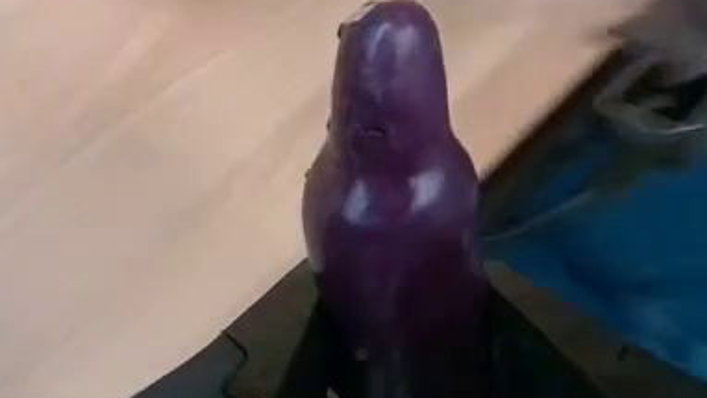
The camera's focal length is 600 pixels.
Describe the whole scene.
A glossy dark purple eggplant stands out in the middle, with dark shapes around its lower end. Behind it is a smooth, light-coloured surface with a dark edge. To the right there is a blue area and some blurry grey and dark items.
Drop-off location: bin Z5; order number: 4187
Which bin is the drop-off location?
The drop-off location is bin Z5.
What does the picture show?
A shiny purple eggplant is seen close up in front of a pale surface.
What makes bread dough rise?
Yeast
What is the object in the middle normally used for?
Cooking and eating
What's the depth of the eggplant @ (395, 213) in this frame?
0.075 meters
